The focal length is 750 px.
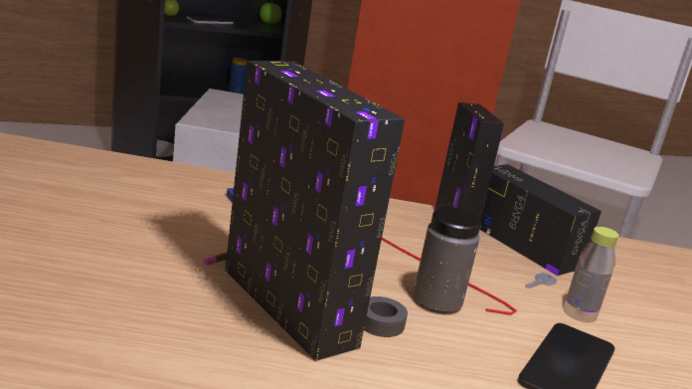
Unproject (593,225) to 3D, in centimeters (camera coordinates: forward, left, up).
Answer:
(103.7, -34.5, -4.3)

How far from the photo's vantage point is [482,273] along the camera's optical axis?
39.67 inches

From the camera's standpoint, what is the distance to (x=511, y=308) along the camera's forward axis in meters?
0.924

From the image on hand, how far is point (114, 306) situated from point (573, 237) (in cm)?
60.0

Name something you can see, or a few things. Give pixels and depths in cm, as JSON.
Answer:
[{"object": "key", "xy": [542, 280], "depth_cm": 100.8}, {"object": "phone", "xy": [567, 366], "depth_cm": 80.9}, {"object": "box", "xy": [310, 202], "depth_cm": 73.7}]

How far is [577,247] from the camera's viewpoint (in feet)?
3.395

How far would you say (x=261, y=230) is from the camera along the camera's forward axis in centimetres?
82.1

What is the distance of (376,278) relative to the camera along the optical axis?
0.948 m

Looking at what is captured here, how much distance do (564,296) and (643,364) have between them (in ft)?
0.497

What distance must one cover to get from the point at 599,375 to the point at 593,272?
0.144m

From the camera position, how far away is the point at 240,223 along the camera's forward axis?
2.823ft

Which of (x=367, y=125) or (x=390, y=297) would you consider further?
(x=390, y=297)

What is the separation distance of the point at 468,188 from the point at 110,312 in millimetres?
529

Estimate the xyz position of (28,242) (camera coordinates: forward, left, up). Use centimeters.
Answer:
(89.7, 37.5, -5.7)

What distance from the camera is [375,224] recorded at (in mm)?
733

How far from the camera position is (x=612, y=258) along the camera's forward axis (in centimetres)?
89.9

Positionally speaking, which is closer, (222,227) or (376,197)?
(376,197)
